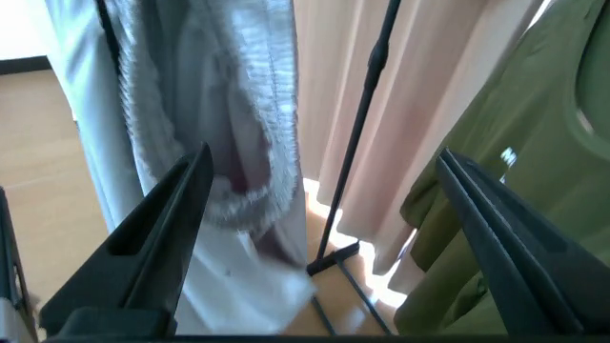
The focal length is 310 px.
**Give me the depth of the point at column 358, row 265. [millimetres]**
1109 mm

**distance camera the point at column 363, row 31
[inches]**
29 in

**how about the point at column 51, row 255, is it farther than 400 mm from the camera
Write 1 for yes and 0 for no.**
1

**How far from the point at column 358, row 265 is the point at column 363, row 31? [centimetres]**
78 cm

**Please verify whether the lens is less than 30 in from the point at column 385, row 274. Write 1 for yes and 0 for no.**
0

